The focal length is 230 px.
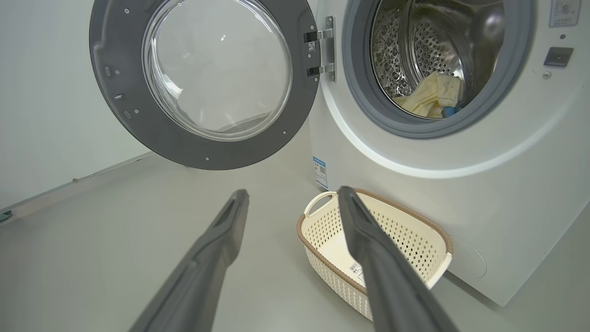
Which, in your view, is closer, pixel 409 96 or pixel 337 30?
pixel 337 30

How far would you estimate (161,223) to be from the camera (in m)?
0.769

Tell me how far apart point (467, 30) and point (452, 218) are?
0.502 meters

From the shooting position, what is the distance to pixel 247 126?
0.495 meters

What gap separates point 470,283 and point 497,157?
0.923 feet

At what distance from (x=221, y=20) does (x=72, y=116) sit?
1.008 meters

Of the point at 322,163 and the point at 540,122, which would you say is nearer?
the point at 540,122

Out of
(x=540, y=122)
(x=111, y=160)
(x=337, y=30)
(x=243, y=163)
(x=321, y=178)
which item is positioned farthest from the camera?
(x=111, y=160)

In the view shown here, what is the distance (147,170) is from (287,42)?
1.010 meters

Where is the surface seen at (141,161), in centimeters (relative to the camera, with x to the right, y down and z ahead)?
(-82.7, -2.3, 121.9)

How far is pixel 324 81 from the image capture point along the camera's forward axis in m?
0.562

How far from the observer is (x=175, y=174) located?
40.88 inches

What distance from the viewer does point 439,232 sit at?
1.433ft

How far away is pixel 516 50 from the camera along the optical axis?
262mm

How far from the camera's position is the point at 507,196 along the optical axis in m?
0.325

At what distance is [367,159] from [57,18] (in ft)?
3.997

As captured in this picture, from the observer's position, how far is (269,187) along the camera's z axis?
0.854 meters

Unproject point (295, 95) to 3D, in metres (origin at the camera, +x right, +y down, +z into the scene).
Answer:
(0.003, -0.159, 0.514)

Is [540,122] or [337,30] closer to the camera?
[540,122]

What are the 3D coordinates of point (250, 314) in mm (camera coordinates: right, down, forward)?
(-93, 320, 482)

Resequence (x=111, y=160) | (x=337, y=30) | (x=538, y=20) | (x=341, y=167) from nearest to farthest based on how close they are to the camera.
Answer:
(x=538, y=20) → (x=337, y=30) → (x=341, y=167) → (x=111, y=160)

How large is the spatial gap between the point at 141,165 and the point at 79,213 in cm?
34.9

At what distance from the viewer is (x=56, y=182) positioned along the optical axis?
1.017 meters
